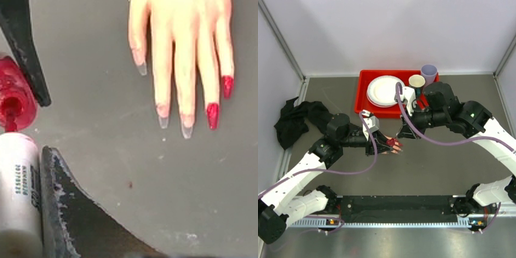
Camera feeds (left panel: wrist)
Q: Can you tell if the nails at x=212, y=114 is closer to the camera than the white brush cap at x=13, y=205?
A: no
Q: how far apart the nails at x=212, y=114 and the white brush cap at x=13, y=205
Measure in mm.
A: roughly 345 mm
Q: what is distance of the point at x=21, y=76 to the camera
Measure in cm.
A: Its depth is about 19 cm.
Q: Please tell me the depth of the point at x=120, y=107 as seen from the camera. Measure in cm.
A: About 46 cm.
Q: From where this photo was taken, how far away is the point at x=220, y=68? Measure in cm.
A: 44 cm from the camera.
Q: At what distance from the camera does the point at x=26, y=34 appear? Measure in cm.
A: I'd say 19 cm.
